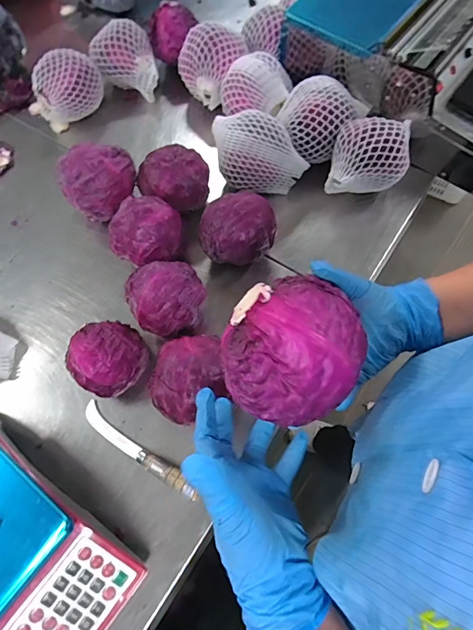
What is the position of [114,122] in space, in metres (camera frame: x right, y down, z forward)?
(-0.244, -0.386, 0.818)

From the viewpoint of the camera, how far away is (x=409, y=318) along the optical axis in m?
0.377

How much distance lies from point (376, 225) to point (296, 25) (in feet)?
1.219

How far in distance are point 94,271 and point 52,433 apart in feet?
0.871

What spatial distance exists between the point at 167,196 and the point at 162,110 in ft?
0.993

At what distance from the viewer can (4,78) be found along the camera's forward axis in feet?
2.853

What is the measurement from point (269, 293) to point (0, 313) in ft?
1.722

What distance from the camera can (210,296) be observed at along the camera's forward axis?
0.663 m

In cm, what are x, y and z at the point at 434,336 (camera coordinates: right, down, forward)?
(18.6, 2.0, 38.3)

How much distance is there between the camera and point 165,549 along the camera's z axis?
515mm

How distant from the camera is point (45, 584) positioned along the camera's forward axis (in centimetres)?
44.2

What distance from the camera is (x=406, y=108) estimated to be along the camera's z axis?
27.37 inches

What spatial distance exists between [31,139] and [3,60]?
0.184m

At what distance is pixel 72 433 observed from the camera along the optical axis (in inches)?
22.95

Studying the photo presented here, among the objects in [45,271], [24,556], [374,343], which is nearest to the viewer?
[374,343]

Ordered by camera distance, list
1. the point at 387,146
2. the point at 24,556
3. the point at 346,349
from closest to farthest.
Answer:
the point at 346,349 < the point at 24,556 < the point at 387,146

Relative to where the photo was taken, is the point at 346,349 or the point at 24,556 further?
the point at 24,556

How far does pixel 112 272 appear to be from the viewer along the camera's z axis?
68.3 centimetres

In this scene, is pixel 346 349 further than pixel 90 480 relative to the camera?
No

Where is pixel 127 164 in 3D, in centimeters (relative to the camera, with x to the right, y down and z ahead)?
(-17.7, -24.4, 66.1)

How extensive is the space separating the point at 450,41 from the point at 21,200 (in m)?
0.767

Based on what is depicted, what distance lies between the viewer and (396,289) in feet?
1.276

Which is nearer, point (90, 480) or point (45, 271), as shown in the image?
point (90, 480)
